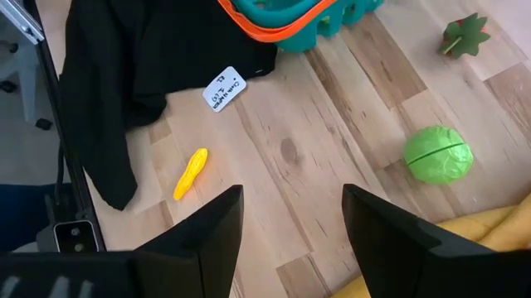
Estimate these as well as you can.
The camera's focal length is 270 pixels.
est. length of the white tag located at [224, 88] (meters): 0.052
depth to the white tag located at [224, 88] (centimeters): 31.6
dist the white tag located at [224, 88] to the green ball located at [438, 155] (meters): 0.228
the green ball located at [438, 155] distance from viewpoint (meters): 0.219
